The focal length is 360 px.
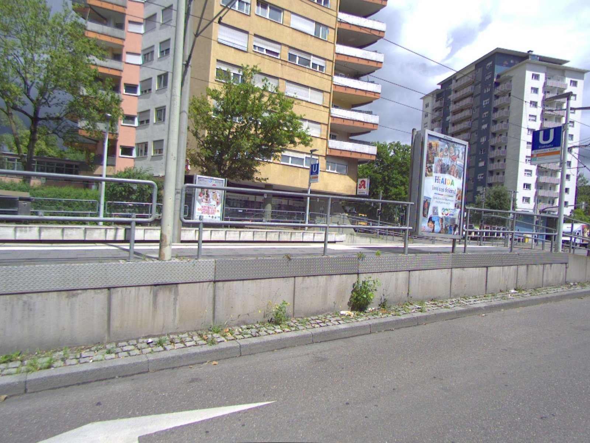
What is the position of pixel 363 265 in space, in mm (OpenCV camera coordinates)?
(1099, 681, 5869)

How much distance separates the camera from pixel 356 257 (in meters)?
5.85

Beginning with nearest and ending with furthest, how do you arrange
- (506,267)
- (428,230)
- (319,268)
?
1. (319,268)
2. (428,230)
3. (506,267)

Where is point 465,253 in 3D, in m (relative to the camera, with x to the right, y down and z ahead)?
(3.40, 0.61, 7.42)

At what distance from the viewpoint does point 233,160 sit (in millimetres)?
23467

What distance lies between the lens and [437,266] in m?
6.93

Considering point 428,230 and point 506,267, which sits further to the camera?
point 506,267

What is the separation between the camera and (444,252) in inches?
278

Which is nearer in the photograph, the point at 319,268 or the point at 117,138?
the point at 319,268

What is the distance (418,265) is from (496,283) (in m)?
2.67

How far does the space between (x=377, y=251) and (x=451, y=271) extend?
6.98ft

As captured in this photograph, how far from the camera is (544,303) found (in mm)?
7599

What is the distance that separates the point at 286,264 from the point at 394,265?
222cm

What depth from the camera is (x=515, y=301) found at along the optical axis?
740 centimetres

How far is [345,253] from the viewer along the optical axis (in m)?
5.81

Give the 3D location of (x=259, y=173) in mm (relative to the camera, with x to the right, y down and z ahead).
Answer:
(-2957, -3797, 29613)

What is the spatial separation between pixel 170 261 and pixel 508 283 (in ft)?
24.7

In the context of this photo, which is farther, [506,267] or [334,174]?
[334,174]

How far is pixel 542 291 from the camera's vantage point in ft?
26.9

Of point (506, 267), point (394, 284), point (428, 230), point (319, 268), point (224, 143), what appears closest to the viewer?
point (319, 268)

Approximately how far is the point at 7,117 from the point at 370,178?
32.7 m

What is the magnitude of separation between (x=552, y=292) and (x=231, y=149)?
18469 millimetres

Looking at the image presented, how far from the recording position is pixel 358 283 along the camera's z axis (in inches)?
228
